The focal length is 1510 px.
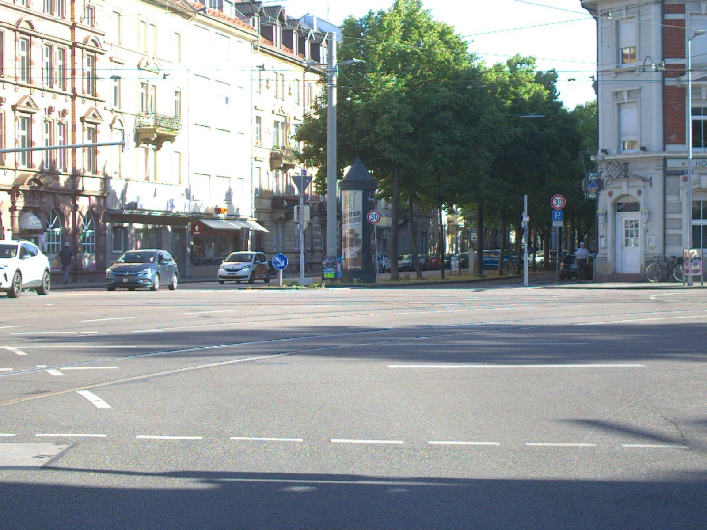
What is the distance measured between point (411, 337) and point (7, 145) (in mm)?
47842

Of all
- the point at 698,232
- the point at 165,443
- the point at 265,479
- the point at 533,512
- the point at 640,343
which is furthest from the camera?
the point at 698,232

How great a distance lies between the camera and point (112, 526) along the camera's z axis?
306 inches

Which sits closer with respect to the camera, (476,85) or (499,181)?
(476,85)

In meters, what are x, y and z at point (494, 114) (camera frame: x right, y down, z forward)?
(6.45, -6.86, 69.41)

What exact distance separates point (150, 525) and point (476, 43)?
208 ft

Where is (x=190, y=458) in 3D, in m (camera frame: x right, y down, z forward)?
(-1.08, 1.27, 9.99)

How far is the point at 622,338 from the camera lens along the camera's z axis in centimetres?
2164

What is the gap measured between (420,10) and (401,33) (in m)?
2.71

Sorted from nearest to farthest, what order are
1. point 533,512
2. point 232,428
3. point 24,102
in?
1. point 533,512
2. point 232,428
3. point 24,102

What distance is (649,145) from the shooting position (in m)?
58.2

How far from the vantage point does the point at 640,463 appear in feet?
33.9

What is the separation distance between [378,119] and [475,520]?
194 feet

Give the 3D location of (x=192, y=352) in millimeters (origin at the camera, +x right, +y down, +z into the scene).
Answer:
(-2018, 1087, 18941)

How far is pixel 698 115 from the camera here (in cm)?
5767

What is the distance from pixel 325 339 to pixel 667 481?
1186cm

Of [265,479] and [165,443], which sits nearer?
[265,479]

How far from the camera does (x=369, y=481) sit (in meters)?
9.22

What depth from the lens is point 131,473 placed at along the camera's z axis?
933 cm

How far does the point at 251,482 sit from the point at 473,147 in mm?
60356

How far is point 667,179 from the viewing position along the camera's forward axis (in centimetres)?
5778

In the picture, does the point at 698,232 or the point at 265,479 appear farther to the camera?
the point at 698,232

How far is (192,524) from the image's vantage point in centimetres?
784
